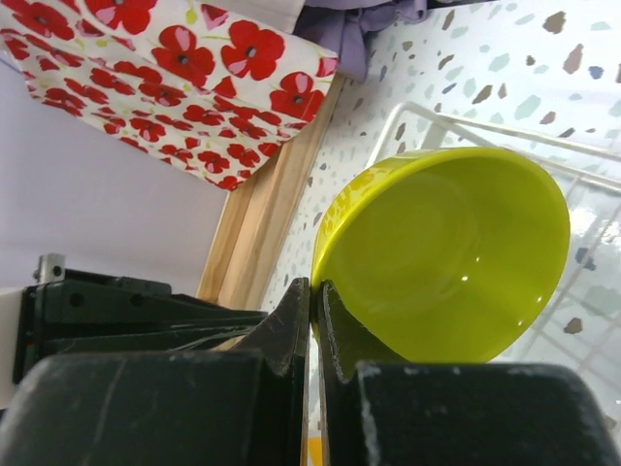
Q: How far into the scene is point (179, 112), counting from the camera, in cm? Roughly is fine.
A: about 56 centimeters
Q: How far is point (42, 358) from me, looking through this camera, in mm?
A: about 189 millimeters
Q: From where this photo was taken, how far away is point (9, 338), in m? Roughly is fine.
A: about 0.19 meters
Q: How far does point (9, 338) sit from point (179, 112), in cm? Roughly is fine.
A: about 44 centimeters
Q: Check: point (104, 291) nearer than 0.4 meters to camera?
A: yes
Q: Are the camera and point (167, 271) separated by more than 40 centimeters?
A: yes
